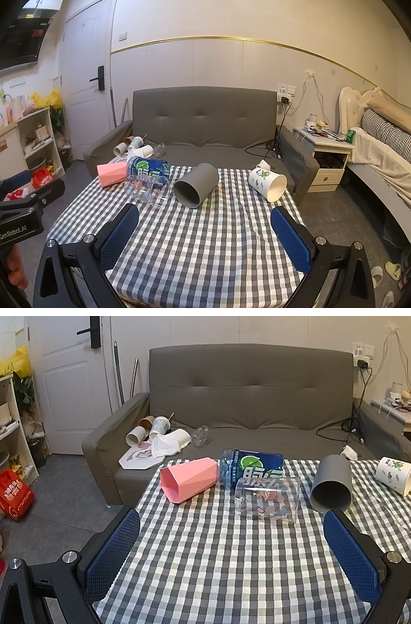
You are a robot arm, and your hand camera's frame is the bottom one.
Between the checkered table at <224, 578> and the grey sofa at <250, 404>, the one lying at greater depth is the grey sofa.
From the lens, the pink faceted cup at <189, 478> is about 357 mm away.
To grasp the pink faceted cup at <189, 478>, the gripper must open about 59 mm.
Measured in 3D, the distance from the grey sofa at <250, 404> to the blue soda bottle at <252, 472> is 840 mm.
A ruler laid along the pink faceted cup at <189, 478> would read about 104 mm.
